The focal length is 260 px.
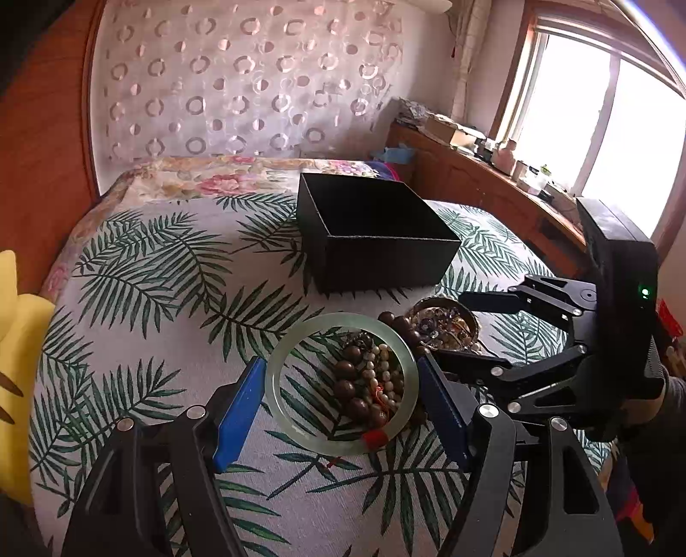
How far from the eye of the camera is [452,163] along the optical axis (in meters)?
1.47

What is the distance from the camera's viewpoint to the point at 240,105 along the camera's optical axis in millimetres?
1433

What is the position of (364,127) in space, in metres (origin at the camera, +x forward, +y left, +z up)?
(1.850, -0.180, 1.348)

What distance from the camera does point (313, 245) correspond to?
0.712ft

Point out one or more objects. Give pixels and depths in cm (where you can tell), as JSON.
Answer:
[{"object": "black box", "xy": [377, 240], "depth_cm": 19.1}, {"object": "leaf-print bed", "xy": [142, 274], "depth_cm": 18.9}, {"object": "pale jade bangle", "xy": [342, 382]}]

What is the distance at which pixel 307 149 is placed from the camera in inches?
74.42

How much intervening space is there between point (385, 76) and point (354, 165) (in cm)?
106.5

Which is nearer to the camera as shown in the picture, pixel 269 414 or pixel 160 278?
pixel 269 414

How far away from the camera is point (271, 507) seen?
0.10 meters

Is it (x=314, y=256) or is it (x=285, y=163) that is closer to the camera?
(x=314, y=256)

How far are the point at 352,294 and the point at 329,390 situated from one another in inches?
3.59

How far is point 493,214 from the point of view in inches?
49.98

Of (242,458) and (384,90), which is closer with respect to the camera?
(242,458)

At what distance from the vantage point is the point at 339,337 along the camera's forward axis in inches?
7.48

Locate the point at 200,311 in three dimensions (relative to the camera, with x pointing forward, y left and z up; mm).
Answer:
(179, 108, -15)

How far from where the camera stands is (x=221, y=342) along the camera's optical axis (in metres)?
0.17

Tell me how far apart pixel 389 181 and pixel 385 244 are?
0.13 meters

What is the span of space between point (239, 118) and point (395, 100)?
126.9 centimetres
